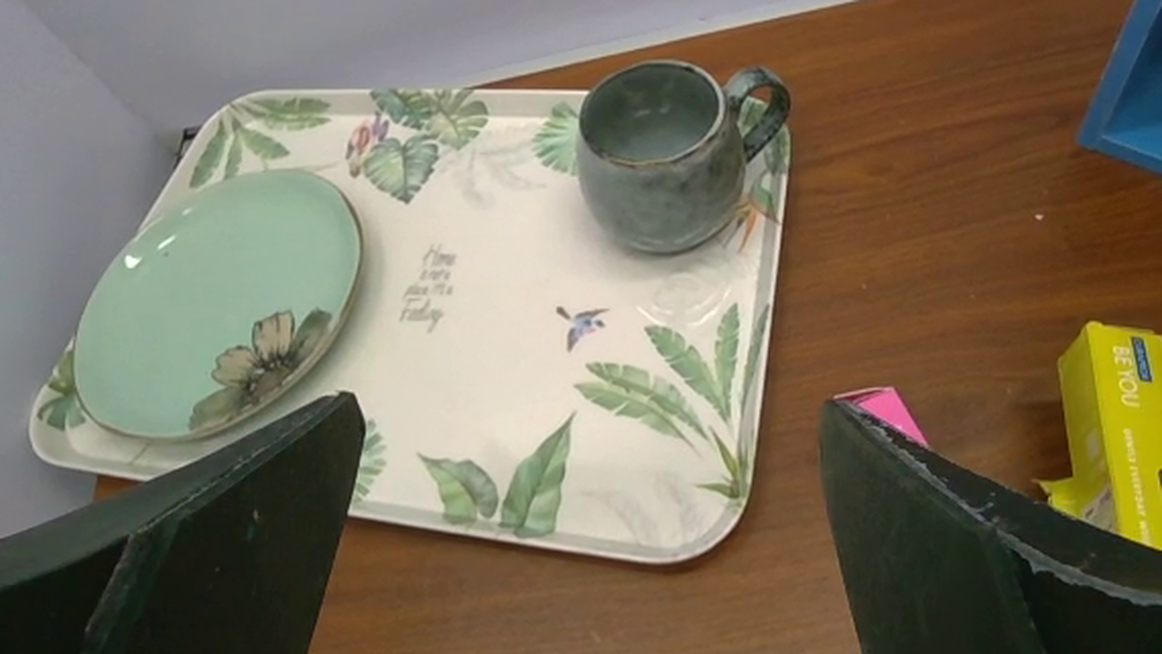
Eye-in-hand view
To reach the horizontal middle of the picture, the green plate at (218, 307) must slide right.
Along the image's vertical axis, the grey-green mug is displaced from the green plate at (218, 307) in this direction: up.
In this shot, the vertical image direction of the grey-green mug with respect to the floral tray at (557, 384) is up.
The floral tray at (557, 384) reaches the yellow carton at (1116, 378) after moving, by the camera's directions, 24 cm right, 2 cm up and 12 cm back.
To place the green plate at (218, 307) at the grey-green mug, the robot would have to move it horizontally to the right in the image.
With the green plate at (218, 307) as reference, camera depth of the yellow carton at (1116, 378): closer.
